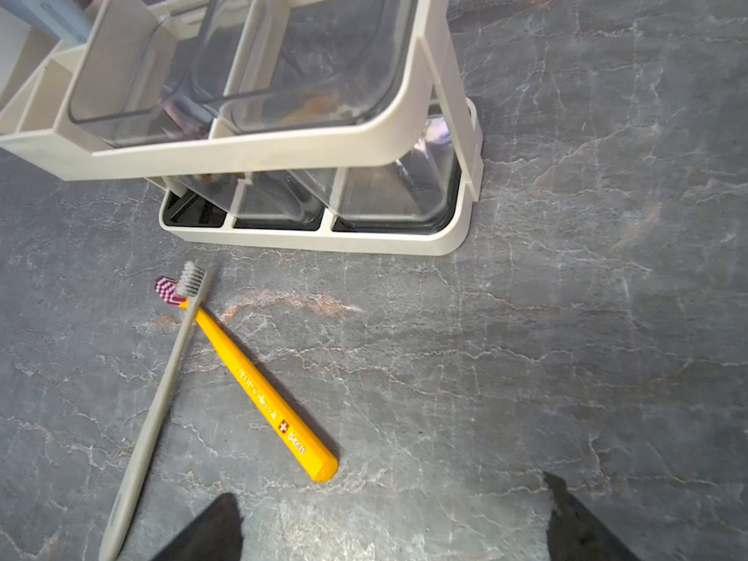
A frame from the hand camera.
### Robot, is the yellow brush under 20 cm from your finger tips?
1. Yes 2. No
1

